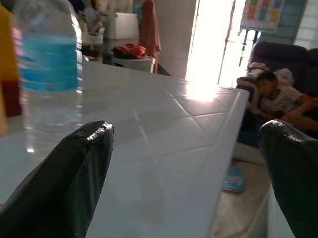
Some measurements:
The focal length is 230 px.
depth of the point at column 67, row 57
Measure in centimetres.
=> 25.0 centimetres.
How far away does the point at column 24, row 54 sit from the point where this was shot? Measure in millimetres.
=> 238 millimetres.
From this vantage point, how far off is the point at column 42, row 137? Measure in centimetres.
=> 27.8 centimetres.
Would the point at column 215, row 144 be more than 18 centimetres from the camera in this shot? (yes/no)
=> Yes.
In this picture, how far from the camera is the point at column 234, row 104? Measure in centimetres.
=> 55.1 centimetres.
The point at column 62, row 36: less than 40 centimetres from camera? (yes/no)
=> Yes.
